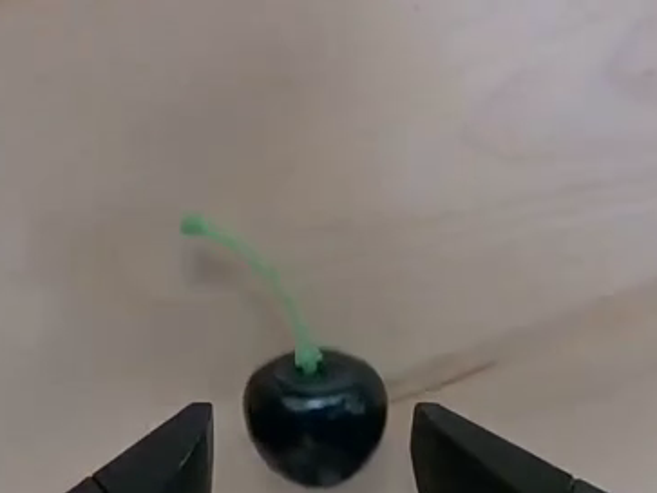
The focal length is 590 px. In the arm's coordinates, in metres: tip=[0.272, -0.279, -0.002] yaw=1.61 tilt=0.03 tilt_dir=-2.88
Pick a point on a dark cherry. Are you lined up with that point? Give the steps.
Dark cherry: pixel (314, 415)
Going straight down, the gripper lands at: (324, 433)
Offset right in the picture: about -0.002 m
Offset up in the picture: about 0.005 m
Picture right, in the arm's axes = (cos(yaw), sin(yaw)) = (cos(1.61), sin(1.61)) = (-0.039, 0.999)
Picture up, in the arm's axes = (-sin(yaw), cos(yaw)) = (-0.999, -0.039)
Move = offset right * picture right + offset up * picture up = -0.002 * (-0.039, 0.999) + 0.005 * (-0.999, -0.039) = (-0.005, -0.002) m
New position = tip + move = (0.272, -0.279) + (-0.005, -0.002) = (0.267, -0.281) m
Distance to move = sqrt((-0.005)^2 + (-0.002)^2) = 0.005 m
Lined up (within 0.02 m)? 0.005 < 0.02, so yes
